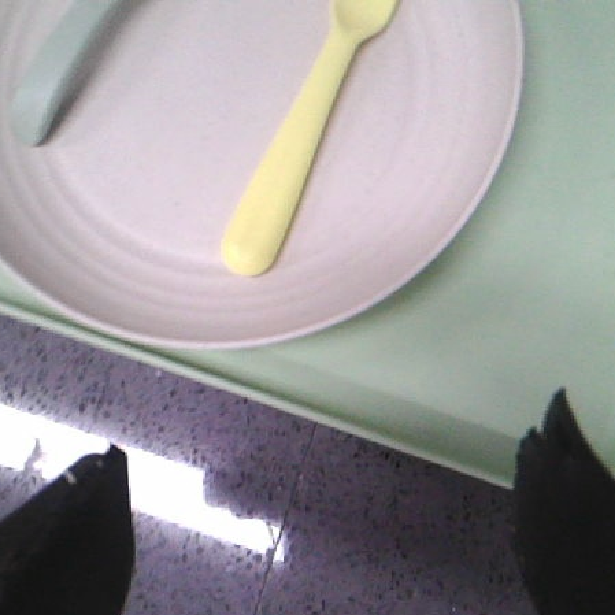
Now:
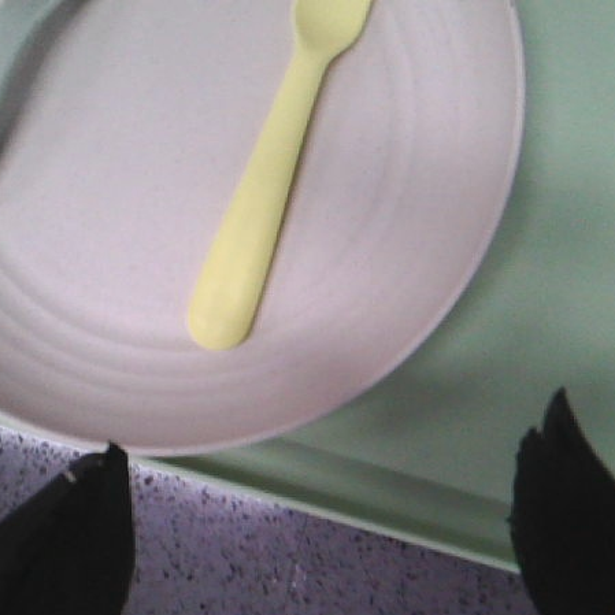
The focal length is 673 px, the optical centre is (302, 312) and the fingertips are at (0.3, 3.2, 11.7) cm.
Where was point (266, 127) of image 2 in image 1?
[301, 93]
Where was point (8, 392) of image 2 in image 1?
[65, 292]
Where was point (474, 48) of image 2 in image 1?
[482, 36]
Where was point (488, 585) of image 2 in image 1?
[473, 504]
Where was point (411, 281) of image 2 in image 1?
[418, 223]
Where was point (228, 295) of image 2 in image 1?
[257, 231]
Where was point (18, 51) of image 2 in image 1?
[95, 25]
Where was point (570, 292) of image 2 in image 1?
[556, 248]
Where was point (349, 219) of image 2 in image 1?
[368, 174]
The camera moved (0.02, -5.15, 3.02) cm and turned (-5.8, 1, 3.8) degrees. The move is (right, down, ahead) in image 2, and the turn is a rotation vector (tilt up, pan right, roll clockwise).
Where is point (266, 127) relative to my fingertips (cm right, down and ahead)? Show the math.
Same point in image 1: (301, 93)
Lens distortion: small
Without the rotation = (301, 93) rotated by (5.8, -1, -3.8) degrees = (272, 16)
Disparity in y = 16 - 127 = -111 px
Pixels from centre = 16 - 312 = -296 px
Depth = (focal length * move down - pixels from centre * move ahead) / disparity = (673 * (-5.15) - (-296) * 3.02) / (-111) = (-3465.95 - (-893.92)) / (-111) = -2572.03 / (-111) = 23.2 cm
Right of the camera = (x - centre x) * depth / focal length = (266 - 302) * 23.2 / 673 = -1.2 cm
Down from the camera = (y - centre y) * depth / focal length = (127 - 312) * 23.2 / 673 = -6.4 cm
Offset = (right, down, depth) - fingertips = (-1.2, -6.4, 23.2) - (0.3, 3.2, 11.7) = (-1.5, -9.6, 11.5) cm
Between the fingers? no
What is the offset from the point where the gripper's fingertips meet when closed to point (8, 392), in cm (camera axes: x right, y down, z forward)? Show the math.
Same point in image 1: (65, 292)
Lens distortion: small
Without the rotation = (65, 292) rotated by (5.8, -1, -3.8) degrees = (47, 240)
Disparity in y = 240 - 392 = -152 px
Pixels from centre = 240 - 312 = -72 px
Depth = (focal length * move down - pixels from centre * move ahead) / disparity = (673 * (-5.15) - (-72) * 3.02) / (-152) = (-3465.95 - (-217.44)) / (-152) = -3248.51 / (-152) = 21.4 cm
Right of the camera = (x - centre x) * depth / focal length = (8 - 302) * 21.4 / 673 = -9.3 cm
Down from the camera = (y - centre y) * depth / focal length = (392 - 312) * 21.4 / 673 = 2.5 cm
Offset = (right, down, depth) - fingertips = (-9.3, 2.5, 21.4) - (0.3, 3.2, 11.7) = (-9.6, -0.7, 9.7) cm
Between the fingers? no
